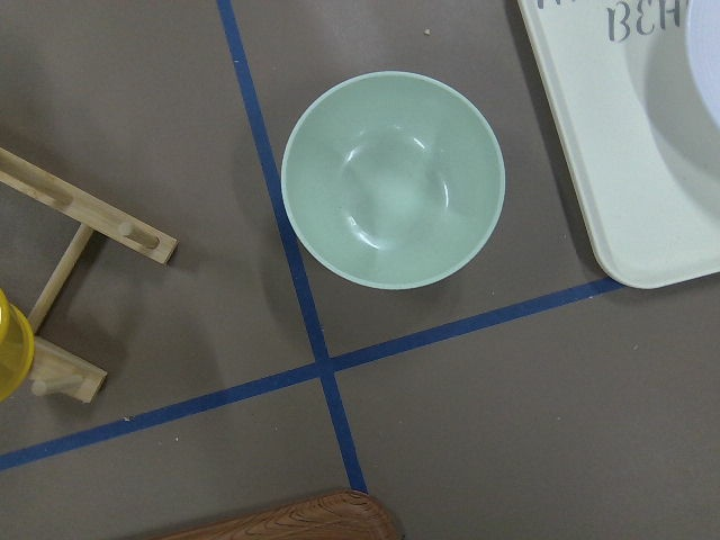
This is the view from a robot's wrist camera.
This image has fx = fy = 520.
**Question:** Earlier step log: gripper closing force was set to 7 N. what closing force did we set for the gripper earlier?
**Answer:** The gripper closing force was set to 7 N.

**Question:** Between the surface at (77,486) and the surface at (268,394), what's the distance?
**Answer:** Roughly 140 mm

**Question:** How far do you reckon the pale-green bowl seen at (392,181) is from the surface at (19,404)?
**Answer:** Roughly 294 mm

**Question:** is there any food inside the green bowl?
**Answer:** No, it's empty.

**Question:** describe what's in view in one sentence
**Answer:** A top-down view of a brown-grey surface marked with crossing blue lines, with a pale green bowl, part of a wooden rack with a yellow item, a white tray holding something white, and a brown wood-grain object at the bottom edge.

